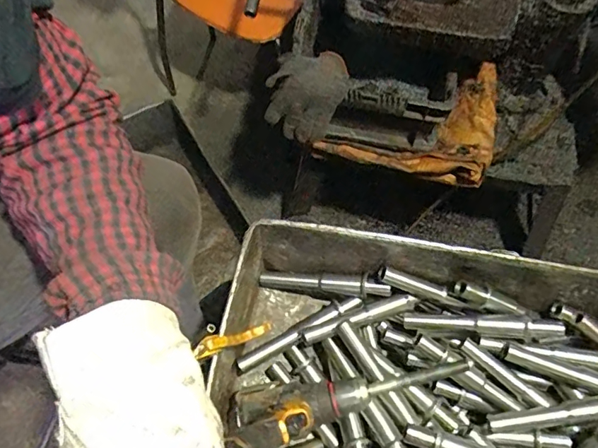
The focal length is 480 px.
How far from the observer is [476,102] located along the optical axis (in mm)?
993

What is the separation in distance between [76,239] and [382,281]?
1.276ft

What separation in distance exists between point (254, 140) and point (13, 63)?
142.6 cm

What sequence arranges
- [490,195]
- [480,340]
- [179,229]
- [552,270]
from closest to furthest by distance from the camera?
[179,229], [552,270], [480,340], [490,195]

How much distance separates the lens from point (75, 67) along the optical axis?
37.4 centimetres

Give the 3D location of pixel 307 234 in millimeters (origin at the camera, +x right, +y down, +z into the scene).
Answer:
(10, 13, 573)

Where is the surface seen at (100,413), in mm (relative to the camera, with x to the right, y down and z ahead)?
(-112, 108, 274)

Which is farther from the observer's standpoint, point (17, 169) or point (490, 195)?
point (490, 195)

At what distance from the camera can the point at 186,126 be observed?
4.657 feet

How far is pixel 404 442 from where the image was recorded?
56.3 centimetres

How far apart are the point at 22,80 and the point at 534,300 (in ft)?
2.02

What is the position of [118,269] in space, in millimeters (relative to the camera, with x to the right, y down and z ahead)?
(-123, 31, 331)

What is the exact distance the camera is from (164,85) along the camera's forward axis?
5.633 ft

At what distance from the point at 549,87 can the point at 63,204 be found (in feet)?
3.22

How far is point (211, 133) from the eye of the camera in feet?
5.24

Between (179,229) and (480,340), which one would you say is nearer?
(179,229)

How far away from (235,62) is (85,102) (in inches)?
56.13

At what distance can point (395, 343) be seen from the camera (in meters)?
0.64

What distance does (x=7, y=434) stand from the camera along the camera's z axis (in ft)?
3.87

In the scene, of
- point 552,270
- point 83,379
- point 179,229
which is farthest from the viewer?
point 552,270

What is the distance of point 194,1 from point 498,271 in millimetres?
1026

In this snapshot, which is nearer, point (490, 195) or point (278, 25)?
point (278, 25)

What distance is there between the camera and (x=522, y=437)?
0.57m
